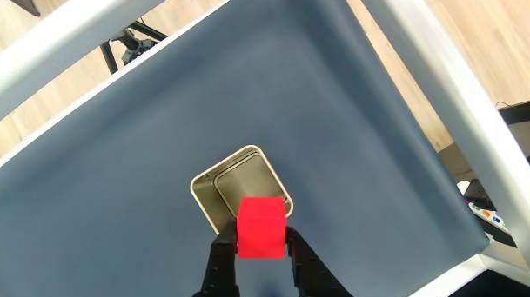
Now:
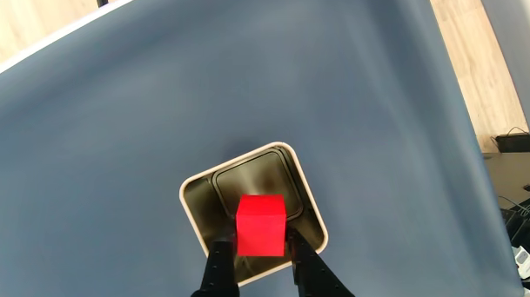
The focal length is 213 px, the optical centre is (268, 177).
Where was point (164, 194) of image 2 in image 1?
[178, 194]
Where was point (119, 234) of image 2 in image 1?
[149, 229]
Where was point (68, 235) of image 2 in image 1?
[110, 236]
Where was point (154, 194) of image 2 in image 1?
[171, 195]
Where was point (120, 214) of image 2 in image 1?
[147, 213]
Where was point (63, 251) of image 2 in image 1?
[108, 248]
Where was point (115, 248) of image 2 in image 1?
[147, 241]
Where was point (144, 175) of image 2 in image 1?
[161, 181]
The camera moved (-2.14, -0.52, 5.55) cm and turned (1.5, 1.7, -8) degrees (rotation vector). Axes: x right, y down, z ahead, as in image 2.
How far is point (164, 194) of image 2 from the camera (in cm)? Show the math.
Same point in image 1: (178, 194)
Lens distortion: small
With the camera's turn undone = (178, 194) rotated by (-1.5, -1.7, 8) degrees = (168, 187)
Shift in y = 187 - 194 = -7 px, too small to triangulate
Depth: about 21.1 cm
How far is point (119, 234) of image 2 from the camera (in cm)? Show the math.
Same point in image 1: (149, 229)
Lens distortion: small
With the camera's turn undone = (149, 229) rotated by (-1.5, -1.7, 8) degrees = (133, 218)
Shift in y = 218 - 234 = -16 px
Pixels from centre = 218 - 177 = 41 px
Depth = (focal length * move down - pixels from centre * move ahead) / shift = (213 * (-0.52) - 41 * 5.55) / (-16) = (-110.76 - 227.55) / (-16) = -338.31 / (-16) = 21.1 cm
